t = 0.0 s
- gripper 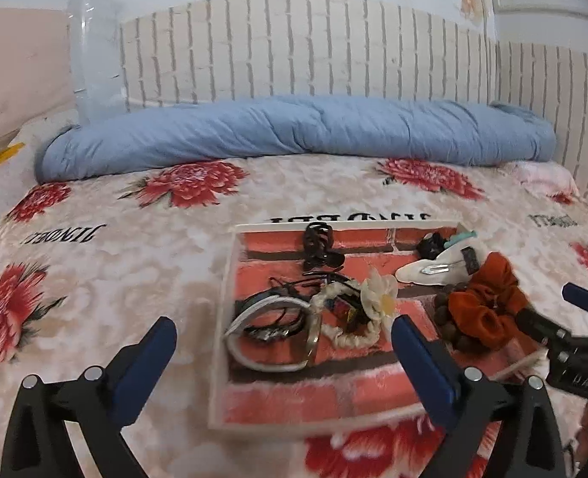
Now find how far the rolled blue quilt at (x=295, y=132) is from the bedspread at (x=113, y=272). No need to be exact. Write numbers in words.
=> Five hundred forty-eight millimetres
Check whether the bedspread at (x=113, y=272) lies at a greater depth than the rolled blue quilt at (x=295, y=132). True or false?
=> False
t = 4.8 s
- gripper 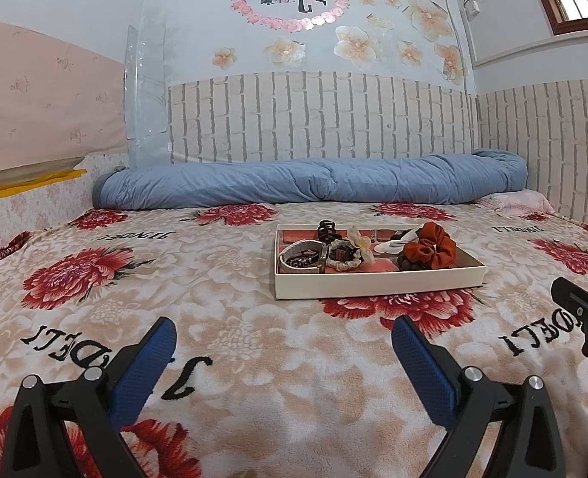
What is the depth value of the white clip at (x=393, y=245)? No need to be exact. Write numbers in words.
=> Four hundred seventy-seven millimetres
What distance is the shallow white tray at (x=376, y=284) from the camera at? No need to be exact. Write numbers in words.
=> Three hundred twenty-seven millimetres
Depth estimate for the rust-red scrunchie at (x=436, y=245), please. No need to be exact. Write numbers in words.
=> Three hundred eighty-eight millimetres
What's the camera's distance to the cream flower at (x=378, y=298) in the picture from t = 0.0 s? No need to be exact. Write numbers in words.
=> Two hundred millimetres
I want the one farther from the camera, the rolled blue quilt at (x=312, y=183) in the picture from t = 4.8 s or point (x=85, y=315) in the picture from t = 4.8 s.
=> The rolled blue quilt at (x=312, y=183) in the picture from t = 4.8 s
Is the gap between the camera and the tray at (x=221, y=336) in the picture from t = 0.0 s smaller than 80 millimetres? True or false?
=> False
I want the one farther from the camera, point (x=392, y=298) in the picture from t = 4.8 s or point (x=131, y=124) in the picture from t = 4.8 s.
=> Point (x=131, y=124) in the picture from t = 4.8 s
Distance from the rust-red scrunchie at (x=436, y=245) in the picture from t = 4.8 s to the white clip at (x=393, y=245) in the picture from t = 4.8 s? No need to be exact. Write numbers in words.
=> Ninety-nine millimetres
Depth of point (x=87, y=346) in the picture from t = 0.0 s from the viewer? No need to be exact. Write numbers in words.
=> One hundred eighty-nine millimetres
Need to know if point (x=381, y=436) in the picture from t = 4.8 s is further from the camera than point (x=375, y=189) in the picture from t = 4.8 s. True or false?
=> False
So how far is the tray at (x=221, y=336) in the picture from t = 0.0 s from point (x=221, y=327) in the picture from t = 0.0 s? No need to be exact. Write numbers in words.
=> Eight millimetres
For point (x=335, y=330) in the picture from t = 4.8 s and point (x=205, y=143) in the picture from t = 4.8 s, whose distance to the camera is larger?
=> Point (x=205, y=143) in the picture from t = 4.8 s
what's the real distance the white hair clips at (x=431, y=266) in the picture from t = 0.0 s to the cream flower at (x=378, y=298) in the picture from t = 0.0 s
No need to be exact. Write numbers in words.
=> One hundred twenty-one millimetres
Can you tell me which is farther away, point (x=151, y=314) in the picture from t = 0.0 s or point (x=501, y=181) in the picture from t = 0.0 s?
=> Point (x=501, y=181) in the picture from t = 0.0 s
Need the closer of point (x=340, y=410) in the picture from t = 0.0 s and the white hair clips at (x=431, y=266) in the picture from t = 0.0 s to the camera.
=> Point (x=340, y=410) in the picture from t = 0.0 s
